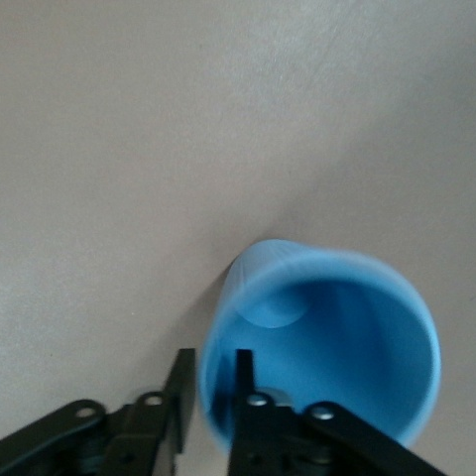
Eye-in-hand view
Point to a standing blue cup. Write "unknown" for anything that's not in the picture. (333, 346)
